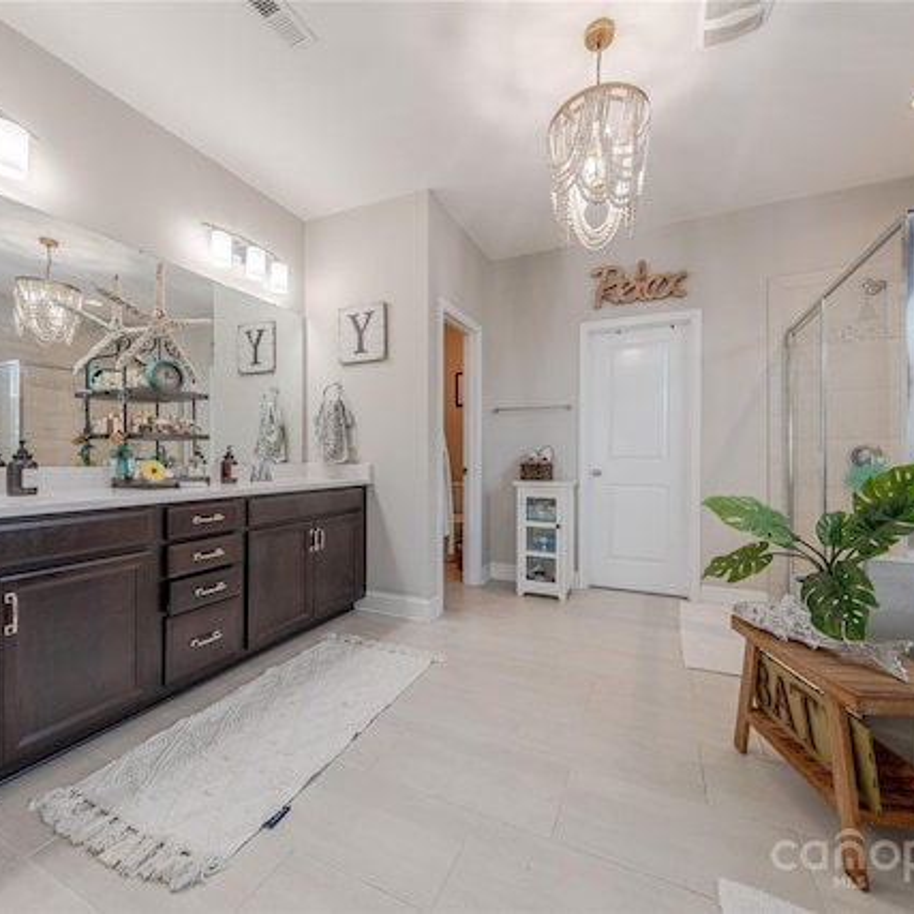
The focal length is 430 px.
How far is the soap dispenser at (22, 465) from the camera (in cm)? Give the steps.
Endpoints: (22, 439), (22, 495)
Real span ≈ 21.8 cm
Span in the image = 495 − 439 = 56 px
Distance = focal length × real span ÷ span in the image = 430 × 21.8 ÷ 56 = 167.4 cm
